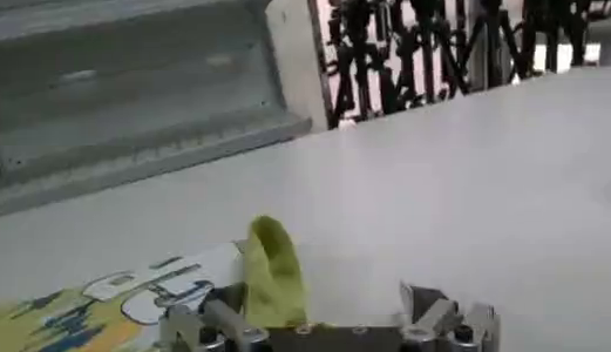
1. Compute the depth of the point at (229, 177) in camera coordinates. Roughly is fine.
52 cm.
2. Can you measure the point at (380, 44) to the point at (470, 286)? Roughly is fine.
100 cm.
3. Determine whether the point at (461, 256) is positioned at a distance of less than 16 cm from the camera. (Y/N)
N.
